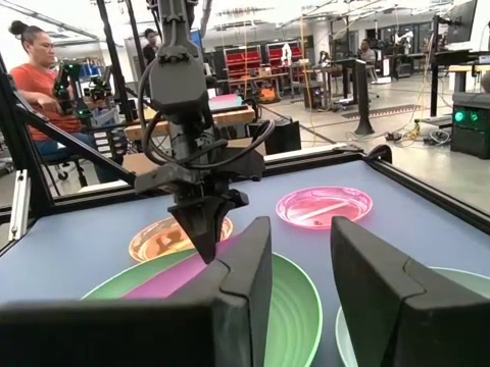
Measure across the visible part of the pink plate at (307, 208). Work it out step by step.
Actual span ≈ 16.2 cm
Opposite edges: (276, 207), (371, 207)
Apparent span = 371 − 276 = 95 px
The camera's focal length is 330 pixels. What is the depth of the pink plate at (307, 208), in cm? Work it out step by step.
Depth = focal length × actual span ÷ apparent span = 330 × 16.2 ÷ 95 = 56.3 cm
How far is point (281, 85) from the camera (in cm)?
490.4
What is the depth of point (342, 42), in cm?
480.3
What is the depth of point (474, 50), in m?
3.134
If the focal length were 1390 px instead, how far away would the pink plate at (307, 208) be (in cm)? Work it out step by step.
Depth = focal length × actual span ÷ apparent span = 1390 × 16.2 ÷ 95 = 237.0 cm
